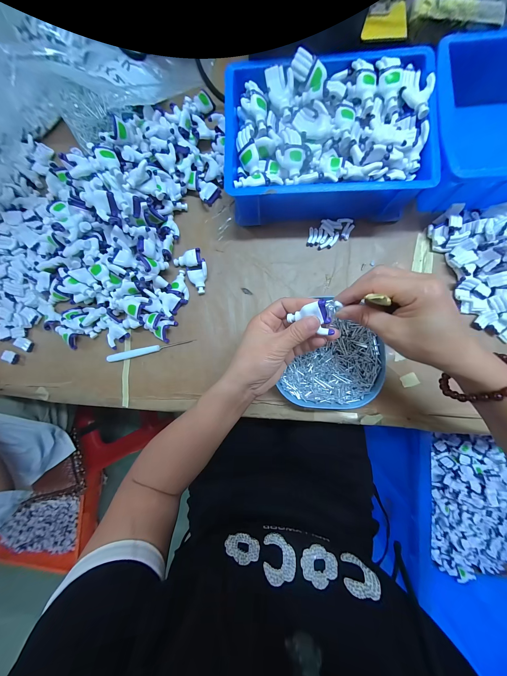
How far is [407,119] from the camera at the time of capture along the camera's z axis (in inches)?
10.41

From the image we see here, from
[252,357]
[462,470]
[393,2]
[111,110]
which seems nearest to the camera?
[252,357]

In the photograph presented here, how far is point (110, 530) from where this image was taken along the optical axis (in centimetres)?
22.9

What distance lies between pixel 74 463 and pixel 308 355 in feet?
2.61

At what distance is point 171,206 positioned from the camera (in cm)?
33.3

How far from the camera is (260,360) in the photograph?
210mm

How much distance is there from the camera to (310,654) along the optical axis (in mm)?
151

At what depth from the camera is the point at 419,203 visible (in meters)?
0.32

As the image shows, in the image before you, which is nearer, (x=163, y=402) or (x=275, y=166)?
(x=275, y=166)

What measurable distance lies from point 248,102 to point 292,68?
65 mm

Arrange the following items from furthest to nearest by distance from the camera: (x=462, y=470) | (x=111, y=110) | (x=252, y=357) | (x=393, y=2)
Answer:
1. (x=462, y=470)
2. (x=111, y=110)
3. (x=393, y=2)
4. (x=252, y=357)

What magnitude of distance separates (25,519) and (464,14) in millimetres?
2432

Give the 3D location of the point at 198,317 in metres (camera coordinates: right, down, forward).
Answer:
(-0.083, -0.031, 0.334)

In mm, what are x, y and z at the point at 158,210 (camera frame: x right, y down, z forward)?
(-140, -188, 325)

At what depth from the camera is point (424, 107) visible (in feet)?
0.83

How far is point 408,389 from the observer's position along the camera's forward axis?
31.0 centimetres

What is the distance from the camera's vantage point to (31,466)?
544 mm

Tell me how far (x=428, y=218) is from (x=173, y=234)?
1.236 ft

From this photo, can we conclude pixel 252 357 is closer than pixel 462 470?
Yes

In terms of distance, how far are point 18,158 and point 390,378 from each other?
2.312 ft

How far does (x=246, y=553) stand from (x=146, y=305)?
0.32 m

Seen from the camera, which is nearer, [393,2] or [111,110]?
[393,2]

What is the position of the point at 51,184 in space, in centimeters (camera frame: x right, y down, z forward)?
(-33.5, -25.4, 36.4)
